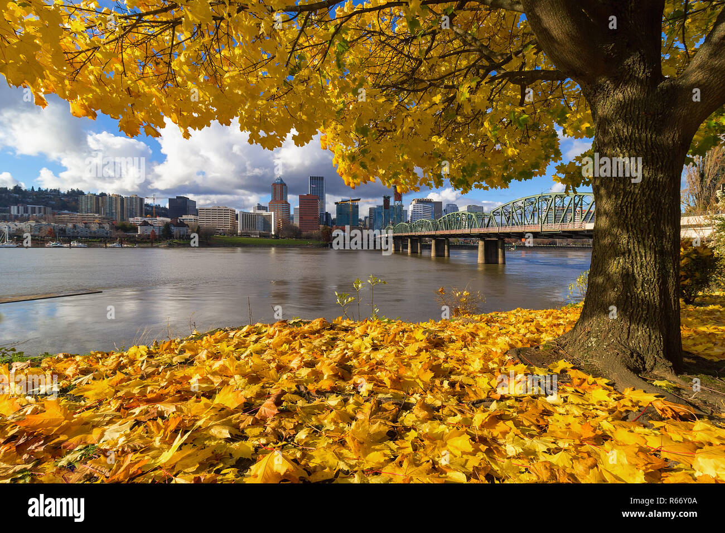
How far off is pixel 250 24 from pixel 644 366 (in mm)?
4205

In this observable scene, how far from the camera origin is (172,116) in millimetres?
3469

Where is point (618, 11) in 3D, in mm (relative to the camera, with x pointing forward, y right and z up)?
(2875, 2255, 2245)

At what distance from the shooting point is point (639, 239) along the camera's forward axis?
282cm

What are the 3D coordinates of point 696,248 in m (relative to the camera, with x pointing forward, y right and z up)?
(8.05, 8.23, 0.43)

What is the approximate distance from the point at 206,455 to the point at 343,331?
107 inches

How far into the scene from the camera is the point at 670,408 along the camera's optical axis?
1.98 m

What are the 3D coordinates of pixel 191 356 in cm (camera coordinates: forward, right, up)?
(316, -165, -87)

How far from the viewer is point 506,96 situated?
4297mm

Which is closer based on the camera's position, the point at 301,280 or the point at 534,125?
the point at 534,125

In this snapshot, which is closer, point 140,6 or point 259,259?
point 140,6

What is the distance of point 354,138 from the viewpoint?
173 inches

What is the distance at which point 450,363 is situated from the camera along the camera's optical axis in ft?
9.27

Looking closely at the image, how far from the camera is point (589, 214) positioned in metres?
43.3

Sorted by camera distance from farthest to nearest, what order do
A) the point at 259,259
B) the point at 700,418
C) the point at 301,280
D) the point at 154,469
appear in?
the point at 259,259, the point at 301,280, the point at 700,418, the point at 154,469

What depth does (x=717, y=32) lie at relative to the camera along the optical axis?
8.80ft

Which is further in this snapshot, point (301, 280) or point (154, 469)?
point (301, 280)

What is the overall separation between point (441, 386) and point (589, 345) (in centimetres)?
157

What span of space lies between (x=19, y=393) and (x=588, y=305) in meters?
4.66

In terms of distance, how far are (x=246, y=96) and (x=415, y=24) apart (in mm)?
1651

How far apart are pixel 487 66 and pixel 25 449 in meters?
5.25

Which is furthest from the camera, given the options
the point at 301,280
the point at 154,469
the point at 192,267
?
the point at 192,267

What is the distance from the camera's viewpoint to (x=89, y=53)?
2834 millimetres
